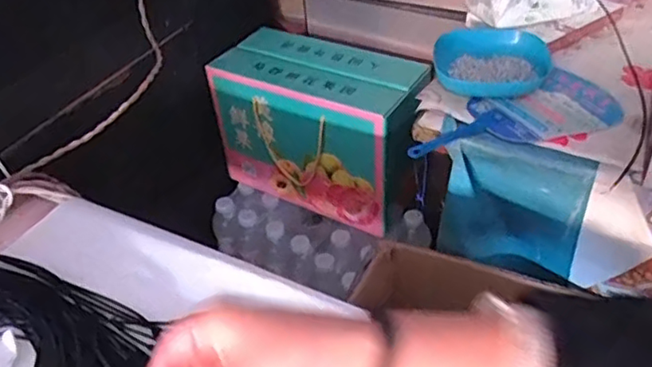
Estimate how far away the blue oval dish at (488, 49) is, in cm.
76.1
